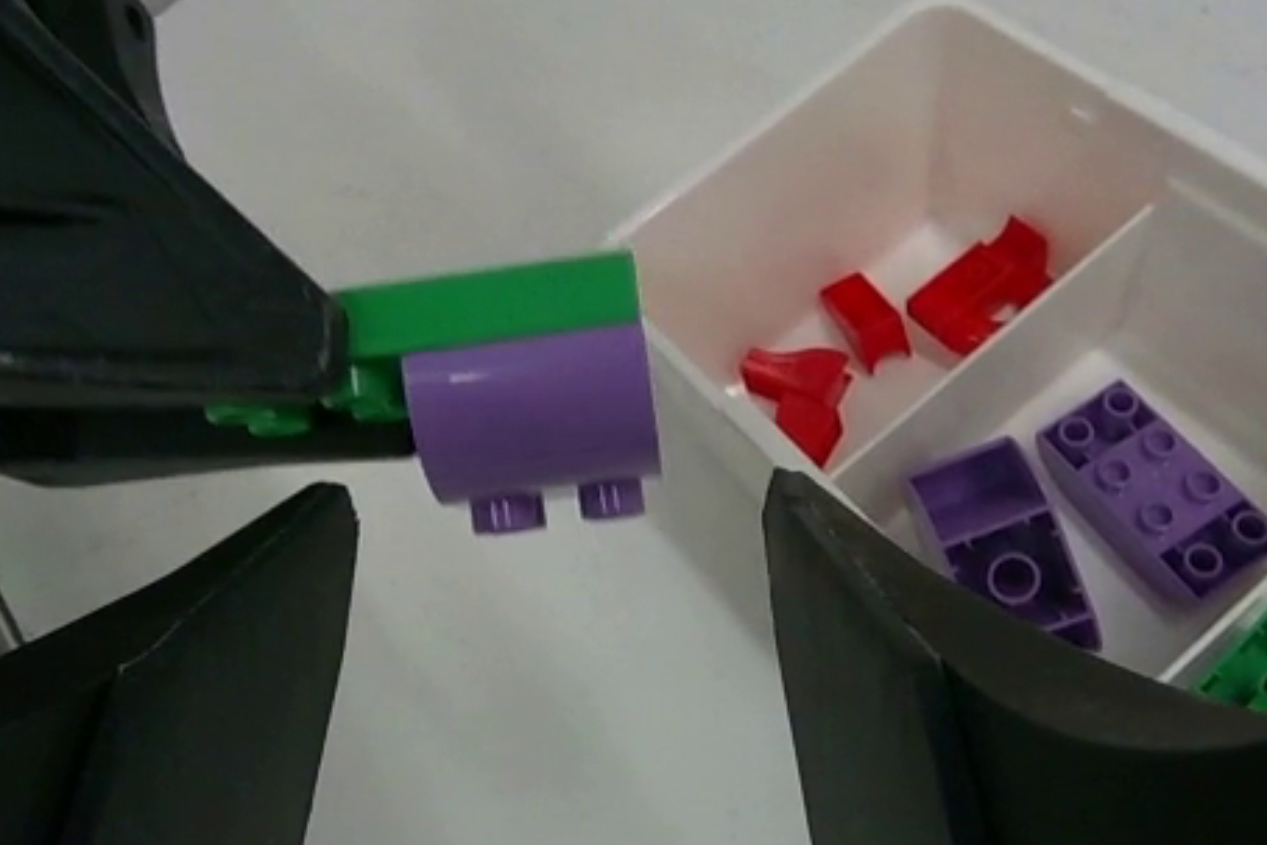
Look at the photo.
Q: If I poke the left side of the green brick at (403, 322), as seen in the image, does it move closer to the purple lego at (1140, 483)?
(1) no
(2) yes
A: 2
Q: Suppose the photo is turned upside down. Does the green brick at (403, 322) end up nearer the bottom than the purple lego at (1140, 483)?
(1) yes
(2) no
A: 1
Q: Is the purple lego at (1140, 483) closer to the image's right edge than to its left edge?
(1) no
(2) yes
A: 2
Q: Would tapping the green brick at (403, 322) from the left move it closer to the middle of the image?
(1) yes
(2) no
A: 1
